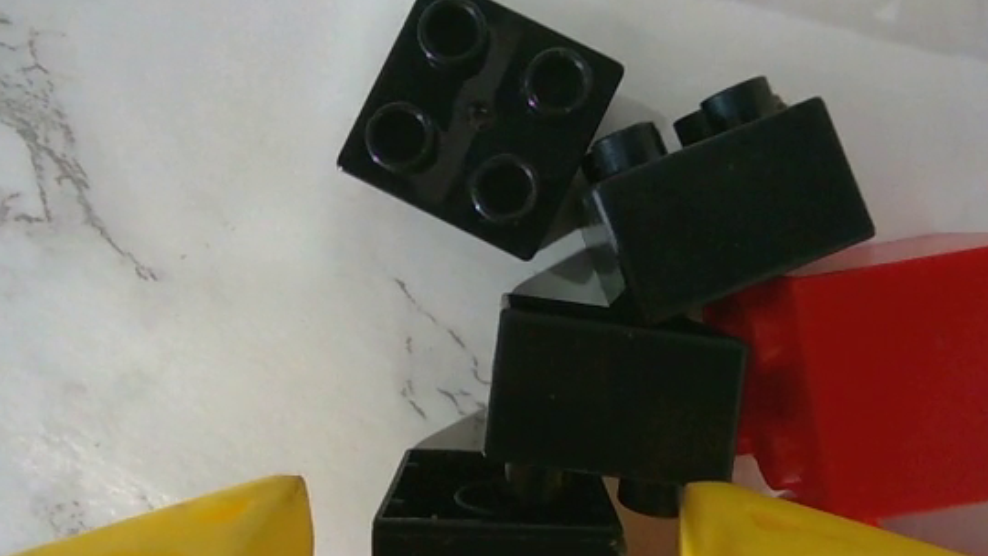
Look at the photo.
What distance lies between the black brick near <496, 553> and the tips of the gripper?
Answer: 5 mm
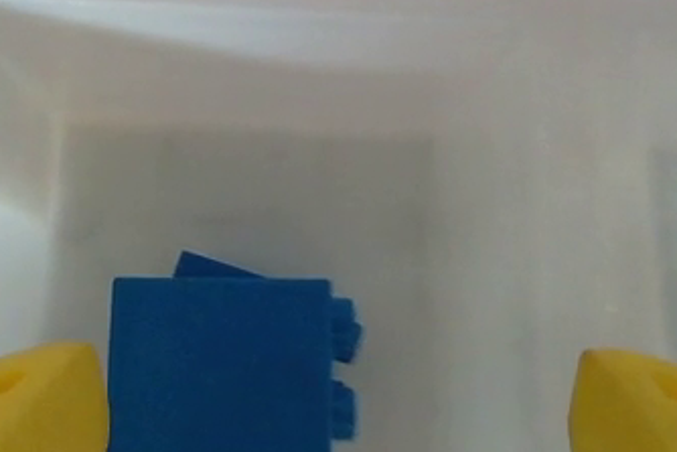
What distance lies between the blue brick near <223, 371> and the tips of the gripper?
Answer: 47 mm
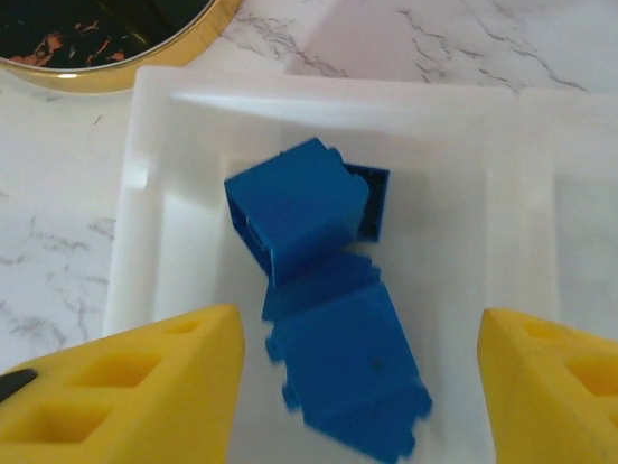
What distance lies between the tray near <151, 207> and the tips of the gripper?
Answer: 76 mm
